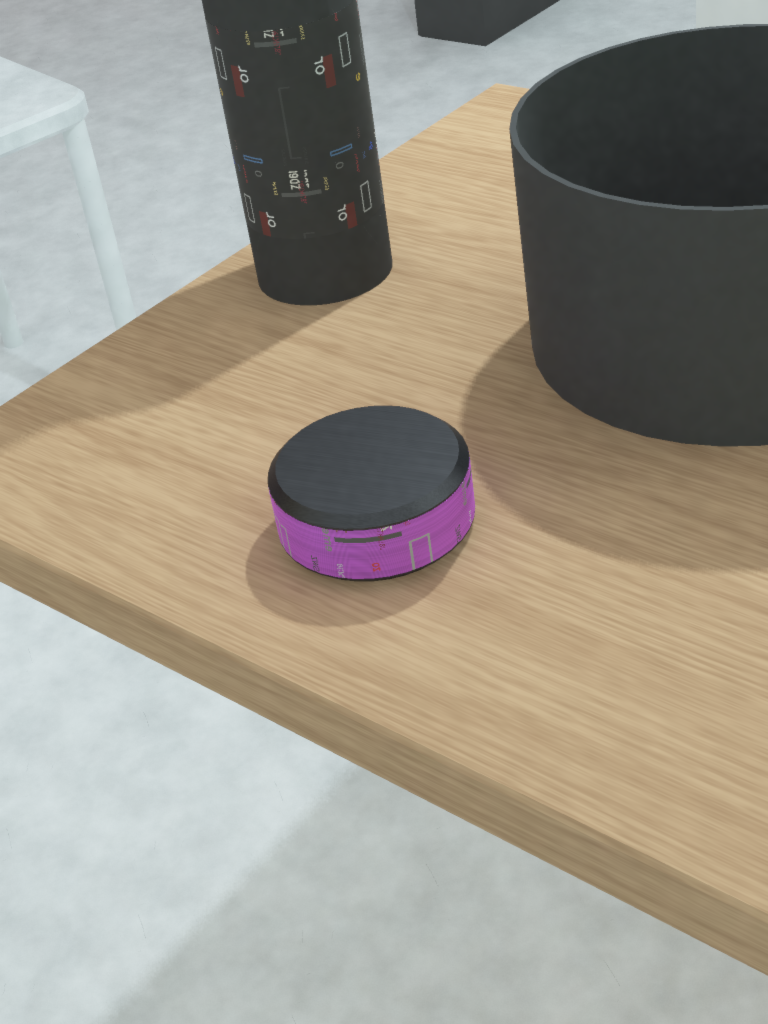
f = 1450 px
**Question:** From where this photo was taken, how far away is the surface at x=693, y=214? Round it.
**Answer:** 57 centimeters

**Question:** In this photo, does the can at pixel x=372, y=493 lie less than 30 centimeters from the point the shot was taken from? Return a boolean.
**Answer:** false

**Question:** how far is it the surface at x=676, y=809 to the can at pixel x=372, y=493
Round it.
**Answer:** 18 centimeters

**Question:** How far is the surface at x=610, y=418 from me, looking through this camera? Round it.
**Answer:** 66 centimeters

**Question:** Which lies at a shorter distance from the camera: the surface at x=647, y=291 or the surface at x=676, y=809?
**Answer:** the surface at x=676, y=809

